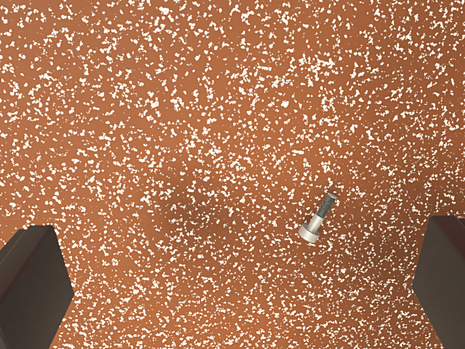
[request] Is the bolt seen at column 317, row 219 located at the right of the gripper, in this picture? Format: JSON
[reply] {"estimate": true}
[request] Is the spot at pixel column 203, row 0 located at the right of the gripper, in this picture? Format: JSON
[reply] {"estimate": false}
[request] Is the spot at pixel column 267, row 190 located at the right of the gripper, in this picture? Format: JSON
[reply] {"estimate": true}
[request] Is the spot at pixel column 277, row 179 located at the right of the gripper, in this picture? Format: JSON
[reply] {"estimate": true}
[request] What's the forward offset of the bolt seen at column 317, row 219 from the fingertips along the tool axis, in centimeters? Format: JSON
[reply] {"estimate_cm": 6.3}
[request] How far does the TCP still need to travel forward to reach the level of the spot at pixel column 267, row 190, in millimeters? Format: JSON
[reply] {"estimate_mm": 69}
